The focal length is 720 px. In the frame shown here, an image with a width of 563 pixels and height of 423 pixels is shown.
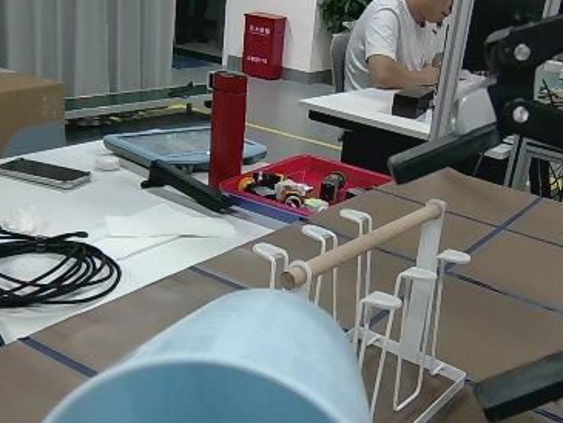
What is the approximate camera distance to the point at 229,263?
3.007ft

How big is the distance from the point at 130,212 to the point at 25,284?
1.085 ft

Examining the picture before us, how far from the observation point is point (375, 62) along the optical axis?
261.3 cm

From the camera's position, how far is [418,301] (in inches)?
26.61

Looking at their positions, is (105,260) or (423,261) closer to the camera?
(423,261)

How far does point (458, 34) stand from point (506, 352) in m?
0.711

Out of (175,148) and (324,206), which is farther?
(175,148)

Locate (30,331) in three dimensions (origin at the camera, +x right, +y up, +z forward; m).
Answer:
(-0.296, -0.142, 0.863)

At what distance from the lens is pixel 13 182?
132.0cm

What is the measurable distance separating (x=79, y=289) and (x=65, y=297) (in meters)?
0.029

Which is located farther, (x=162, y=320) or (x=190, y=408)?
(x=162, y=320)

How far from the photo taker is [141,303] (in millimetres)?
799

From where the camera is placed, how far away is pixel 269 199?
4.232ft

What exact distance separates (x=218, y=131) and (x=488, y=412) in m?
1.118

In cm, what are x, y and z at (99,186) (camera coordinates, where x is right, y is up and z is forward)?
(-33.5, 4.6, 135.7)

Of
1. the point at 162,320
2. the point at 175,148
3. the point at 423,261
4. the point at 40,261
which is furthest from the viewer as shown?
the point at 175,148

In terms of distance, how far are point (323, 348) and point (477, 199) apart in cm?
114.6

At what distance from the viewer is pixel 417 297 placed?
26.70 inches

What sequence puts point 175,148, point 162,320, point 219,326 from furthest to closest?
point 175,148
point 162,320
point 219,326

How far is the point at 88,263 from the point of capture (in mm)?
1026

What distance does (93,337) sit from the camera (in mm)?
725

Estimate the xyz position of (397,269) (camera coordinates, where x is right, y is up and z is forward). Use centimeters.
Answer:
(15.3, -7.6, 93.3)

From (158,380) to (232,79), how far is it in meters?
1.157
